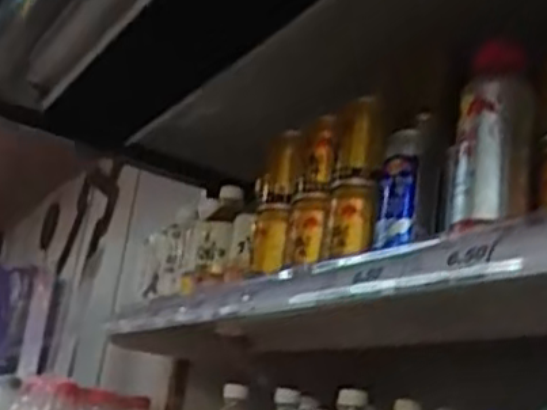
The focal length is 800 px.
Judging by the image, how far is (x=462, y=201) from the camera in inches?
24.25

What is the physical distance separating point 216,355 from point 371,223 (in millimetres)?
581

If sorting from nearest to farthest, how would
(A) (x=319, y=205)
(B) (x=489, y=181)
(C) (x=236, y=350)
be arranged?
(B) (x=489, y=181), (A) (x=319, y=205), (C) (x=236, y=350)

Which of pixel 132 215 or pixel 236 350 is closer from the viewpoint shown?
pixel 236 350

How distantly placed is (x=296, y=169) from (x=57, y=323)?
2.352 feet

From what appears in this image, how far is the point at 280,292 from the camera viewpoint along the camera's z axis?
755mm

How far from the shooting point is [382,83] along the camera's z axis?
949mm

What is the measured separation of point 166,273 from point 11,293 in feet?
3.644

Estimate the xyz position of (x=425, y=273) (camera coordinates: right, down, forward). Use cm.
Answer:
(11.1, 5.0, 58.5)

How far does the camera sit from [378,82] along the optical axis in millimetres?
939

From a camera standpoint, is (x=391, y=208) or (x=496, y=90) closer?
(x=496, y=90)

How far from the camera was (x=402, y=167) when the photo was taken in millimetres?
713

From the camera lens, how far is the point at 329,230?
0.771 metres

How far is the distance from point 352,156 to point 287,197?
0.393ft

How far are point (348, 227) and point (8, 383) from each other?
3.414ft

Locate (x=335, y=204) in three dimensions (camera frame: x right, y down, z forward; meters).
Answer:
(0.061, -0.001, 0.779)

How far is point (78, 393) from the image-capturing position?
126.4 cm

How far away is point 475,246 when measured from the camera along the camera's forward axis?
0.529 m

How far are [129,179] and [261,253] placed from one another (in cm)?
80.2

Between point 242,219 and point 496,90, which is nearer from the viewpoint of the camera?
point 496,90

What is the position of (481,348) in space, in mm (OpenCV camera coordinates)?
(268, 184, 1029)

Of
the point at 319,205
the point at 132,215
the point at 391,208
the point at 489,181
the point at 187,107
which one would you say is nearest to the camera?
the point at 489,181

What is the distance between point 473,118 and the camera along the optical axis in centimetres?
62.5
